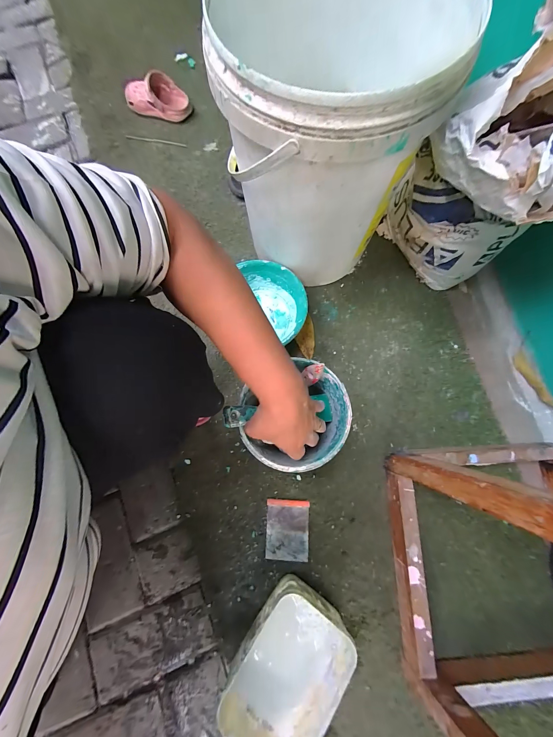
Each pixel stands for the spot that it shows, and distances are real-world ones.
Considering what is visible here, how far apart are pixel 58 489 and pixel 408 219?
2.121 feet

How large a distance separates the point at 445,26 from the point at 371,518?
0.78m

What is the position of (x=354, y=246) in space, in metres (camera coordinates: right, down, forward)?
(0.146, -0.229, 0.484)

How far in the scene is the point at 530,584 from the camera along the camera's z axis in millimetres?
486

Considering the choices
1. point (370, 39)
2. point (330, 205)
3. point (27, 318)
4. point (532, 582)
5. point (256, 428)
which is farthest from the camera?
point (532, 582)

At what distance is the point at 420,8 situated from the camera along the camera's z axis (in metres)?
0.38

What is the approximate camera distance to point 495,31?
25.03 inches

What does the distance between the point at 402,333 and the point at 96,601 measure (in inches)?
31.85

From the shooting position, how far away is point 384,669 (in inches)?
17.56

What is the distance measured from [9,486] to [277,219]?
0.47 meters

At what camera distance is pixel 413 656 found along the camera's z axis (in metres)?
0.42

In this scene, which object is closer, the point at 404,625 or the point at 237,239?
the point at 404,625

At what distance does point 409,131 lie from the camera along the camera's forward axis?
275 mm

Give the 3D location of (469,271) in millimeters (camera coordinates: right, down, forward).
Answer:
(409, -206, 547)

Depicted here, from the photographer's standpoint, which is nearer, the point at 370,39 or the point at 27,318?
the point at 27,318

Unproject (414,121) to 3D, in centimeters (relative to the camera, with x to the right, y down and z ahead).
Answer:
(14.4, -25.9, 27.0)

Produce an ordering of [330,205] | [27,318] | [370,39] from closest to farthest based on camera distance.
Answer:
[27,318] < [330,205] < [370,39]

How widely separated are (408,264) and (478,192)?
32.7cm

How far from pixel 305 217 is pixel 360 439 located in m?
0.42

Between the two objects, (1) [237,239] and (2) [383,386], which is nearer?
(2) [383,386]

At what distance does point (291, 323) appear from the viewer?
57.3 centimetres

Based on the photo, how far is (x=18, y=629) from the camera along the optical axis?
0.467 feet

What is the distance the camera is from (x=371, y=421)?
0.54 meters
